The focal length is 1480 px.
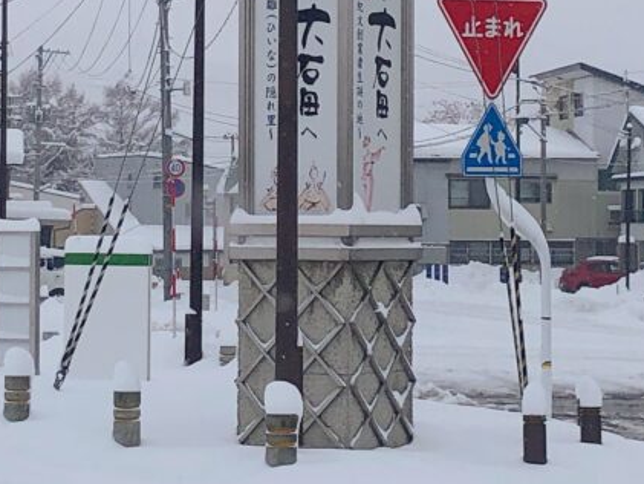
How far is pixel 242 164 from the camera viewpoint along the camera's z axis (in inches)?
471

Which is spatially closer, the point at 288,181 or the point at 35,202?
the point at 288,181

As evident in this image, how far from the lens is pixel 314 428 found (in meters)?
11.5

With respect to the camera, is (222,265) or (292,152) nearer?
(292,152)

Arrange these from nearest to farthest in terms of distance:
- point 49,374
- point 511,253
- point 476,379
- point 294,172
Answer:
point 294,172 < point 511,253 < point 49,374 < point 476,379

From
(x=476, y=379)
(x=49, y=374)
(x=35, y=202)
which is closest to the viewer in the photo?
(x=49, y=374)

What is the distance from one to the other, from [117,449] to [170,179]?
19.5 metres

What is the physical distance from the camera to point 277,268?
36.9ft

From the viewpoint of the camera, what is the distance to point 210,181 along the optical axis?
7636 centimetres

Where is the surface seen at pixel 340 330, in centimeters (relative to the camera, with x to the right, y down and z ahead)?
(14, 67, 1147)

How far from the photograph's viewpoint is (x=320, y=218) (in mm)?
11460

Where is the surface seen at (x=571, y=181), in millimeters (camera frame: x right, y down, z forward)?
(11274, -2753, 67482)

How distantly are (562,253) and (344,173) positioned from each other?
5796cm

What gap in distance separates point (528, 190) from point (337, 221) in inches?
2225

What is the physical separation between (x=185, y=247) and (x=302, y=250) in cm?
5376

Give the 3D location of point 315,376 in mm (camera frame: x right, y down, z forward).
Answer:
(-49, 1025, 11491)

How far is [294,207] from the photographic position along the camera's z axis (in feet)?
35.7

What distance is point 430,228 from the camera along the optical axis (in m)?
66.6

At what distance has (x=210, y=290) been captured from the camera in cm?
3803

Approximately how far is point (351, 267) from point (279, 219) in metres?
0.85

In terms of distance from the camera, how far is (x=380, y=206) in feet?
38.8

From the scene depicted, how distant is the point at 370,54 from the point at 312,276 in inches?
71.5

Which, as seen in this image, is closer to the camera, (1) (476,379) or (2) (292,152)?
(2) (292,152)
